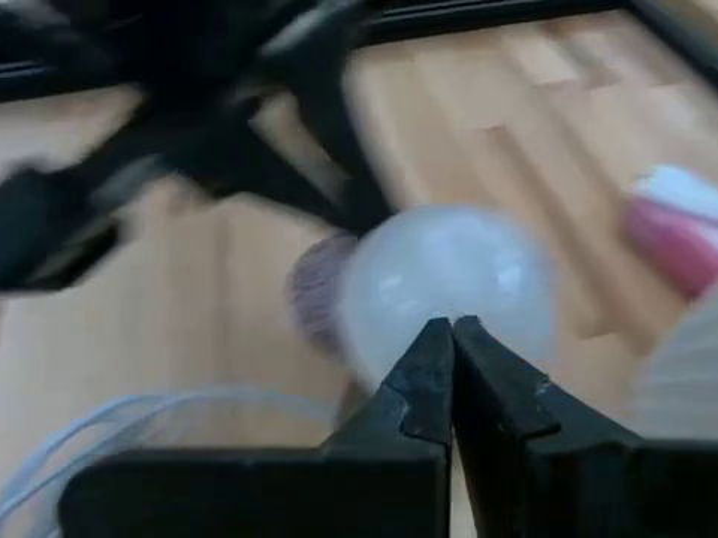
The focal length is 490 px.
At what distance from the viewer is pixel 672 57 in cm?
36.2

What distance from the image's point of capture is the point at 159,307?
10.34 inches

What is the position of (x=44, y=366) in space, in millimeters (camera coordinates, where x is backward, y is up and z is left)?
(-248, -47, 151)

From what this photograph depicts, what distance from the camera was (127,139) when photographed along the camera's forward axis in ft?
0.448

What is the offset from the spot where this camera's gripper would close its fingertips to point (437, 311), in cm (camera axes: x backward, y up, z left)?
(-0.9, 0.8, 0.2)

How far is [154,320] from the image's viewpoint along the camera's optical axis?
0.847 feet

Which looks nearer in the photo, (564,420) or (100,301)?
(564,420)

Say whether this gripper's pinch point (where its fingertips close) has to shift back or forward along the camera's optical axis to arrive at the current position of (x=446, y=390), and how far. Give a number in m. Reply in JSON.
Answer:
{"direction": "back", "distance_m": 0.036}

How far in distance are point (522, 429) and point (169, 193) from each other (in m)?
0.291

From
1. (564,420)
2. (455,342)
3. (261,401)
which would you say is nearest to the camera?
(564,420)

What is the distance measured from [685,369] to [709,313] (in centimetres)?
2.5

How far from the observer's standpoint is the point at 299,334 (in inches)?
9.79

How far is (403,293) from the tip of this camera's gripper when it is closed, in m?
0.020

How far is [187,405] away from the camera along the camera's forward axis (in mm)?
232

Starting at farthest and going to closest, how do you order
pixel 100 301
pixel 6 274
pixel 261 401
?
pixel 100 301 > pixel 261 401 > pixel 6 274

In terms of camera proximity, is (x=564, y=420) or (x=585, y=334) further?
(x=585, y=334)

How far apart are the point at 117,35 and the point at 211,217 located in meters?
0.174

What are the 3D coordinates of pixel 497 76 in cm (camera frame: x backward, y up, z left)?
(-35.7, 14.6, -10.5)

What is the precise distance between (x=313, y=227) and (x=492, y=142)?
0.135m

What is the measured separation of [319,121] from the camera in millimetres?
137

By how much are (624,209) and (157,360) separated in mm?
274

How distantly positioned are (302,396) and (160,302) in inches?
3.72

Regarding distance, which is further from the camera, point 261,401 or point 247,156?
point 261,401

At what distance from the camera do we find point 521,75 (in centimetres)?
35.7

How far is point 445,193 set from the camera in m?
0.296

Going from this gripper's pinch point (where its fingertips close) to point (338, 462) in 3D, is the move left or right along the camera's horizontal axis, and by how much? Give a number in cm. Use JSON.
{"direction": "left", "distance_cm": 2.3}

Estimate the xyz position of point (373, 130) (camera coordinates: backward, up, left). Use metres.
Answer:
(-0.331, 0.095, -0.010)
